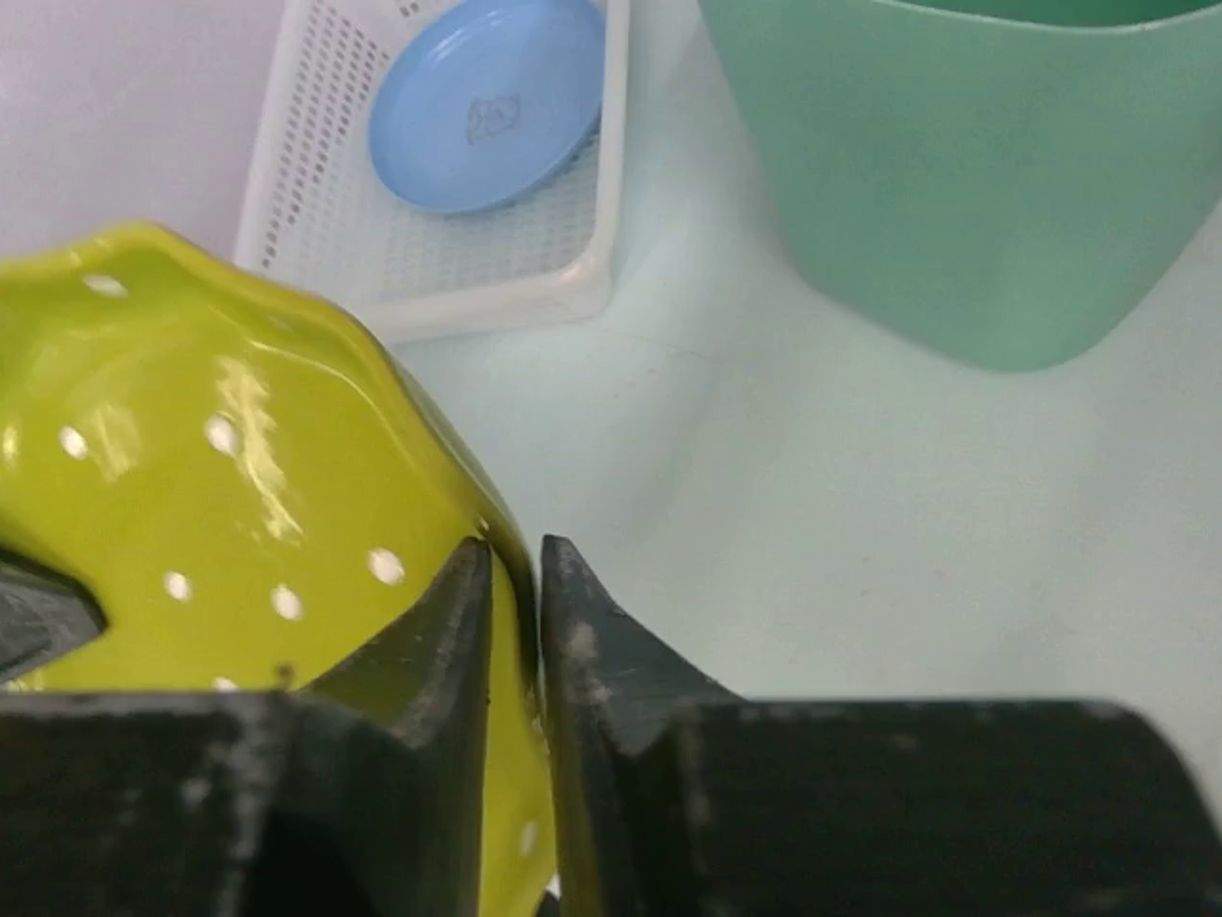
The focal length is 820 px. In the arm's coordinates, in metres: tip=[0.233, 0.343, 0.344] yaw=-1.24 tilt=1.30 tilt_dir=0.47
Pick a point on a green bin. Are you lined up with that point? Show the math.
Green bin: pixel (1005, 142)
Where the gripper would land if lowered straight down: (793, 712)
Offset right in the picture ≈ 0.114 m
Offset up in the picture ≈ 0.149 m
Picture right, in the arm's axes = (cos(yaw), sin(yaw)) = (cos(-1.24), sin(-1.24)) = (0.325, -0.946)
Picture up, in the arm's axes = (-sin(yaw), cos(yaw)) = (0.946, 0.325)
Move = offset right × picture right + offset up × picture up = 0.114 × (0.325, -0.946) + 0.149 × (0.946, 0.325) = (0.178, -0.059) m
New position = tip + move = (0.233, 0.343) + (0.178, -0.059) = (0.411, 0.284) m
Length of the move = √(0.178² + (-0.059)²) = 0.188 m
Lined up (within 0.02 m)? 0.188 ≥ 0.02, so no
